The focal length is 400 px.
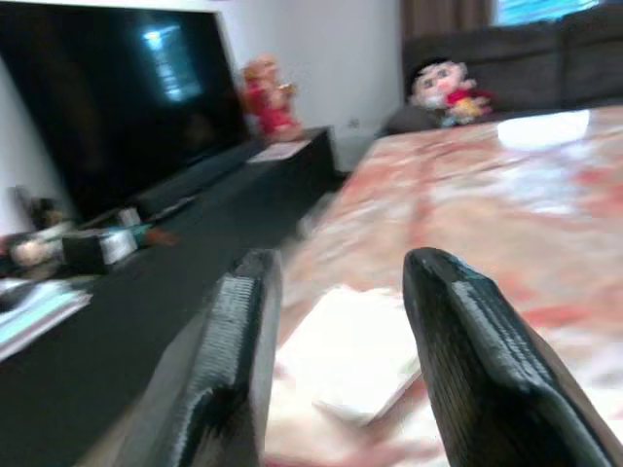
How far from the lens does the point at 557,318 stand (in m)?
0.31

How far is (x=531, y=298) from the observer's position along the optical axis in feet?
1.12

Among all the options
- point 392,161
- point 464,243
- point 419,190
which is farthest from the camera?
point 392,161

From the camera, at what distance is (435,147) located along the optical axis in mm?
846

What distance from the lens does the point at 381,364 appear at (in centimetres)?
28.5

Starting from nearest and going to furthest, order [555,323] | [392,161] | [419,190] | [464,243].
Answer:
[555,323] → [464,243] → [419,190] → [392,161]

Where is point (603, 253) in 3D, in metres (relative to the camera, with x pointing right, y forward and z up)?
(0.276, 0.379, -0.021)

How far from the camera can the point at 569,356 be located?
10.91 inches

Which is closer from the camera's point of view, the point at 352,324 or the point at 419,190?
the point at 352,324

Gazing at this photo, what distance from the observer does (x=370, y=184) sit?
70.4 cm

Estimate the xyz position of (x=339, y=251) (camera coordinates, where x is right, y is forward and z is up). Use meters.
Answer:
(0.029, 0.496, -0.025)

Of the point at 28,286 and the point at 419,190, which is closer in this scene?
the point at 419,190

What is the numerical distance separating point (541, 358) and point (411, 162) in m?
0.75

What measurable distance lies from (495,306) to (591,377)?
25.7 cm

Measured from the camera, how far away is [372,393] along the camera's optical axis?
269 mm

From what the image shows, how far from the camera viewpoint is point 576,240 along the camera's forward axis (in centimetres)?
40.7

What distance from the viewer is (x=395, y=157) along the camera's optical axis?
0.84 metres

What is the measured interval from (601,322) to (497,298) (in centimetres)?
30.1

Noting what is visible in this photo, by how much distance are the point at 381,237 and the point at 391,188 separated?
0.596ft

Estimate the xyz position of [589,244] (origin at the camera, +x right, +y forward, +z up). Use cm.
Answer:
(27.4, 39.5, -1.4)

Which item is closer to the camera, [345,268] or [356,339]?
[356,339]

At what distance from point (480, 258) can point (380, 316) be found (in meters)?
0.15

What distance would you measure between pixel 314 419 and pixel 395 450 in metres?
0.06
